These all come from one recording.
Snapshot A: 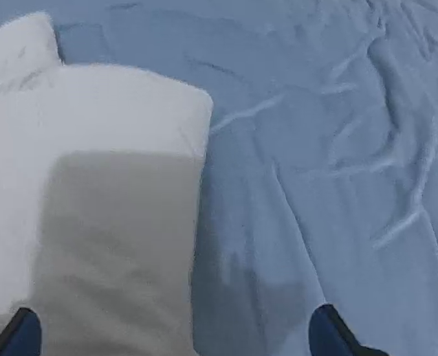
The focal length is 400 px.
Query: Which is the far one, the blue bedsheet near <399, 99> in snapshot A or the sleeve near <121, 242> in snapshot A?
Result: the blue bedsheet
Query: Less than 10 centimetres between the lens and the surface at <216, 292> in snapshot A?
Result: no
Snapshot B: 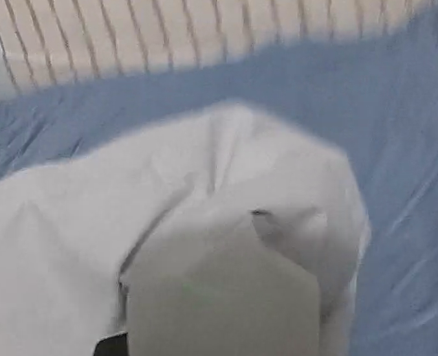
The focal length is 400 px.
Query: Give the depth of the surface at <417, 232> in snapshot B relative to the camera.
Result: about 37.2 centimetres
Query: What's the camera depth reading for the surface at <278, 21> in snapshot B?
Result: about 99.1 centimetres
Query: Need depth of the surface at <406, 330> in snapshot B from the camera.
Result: about 28.5 centimetres
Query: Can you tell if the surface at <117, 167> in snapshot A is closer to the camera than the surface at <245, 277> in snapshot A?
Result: yes
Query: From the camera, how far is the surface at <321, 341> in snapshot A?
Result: about 10.1 centimetres
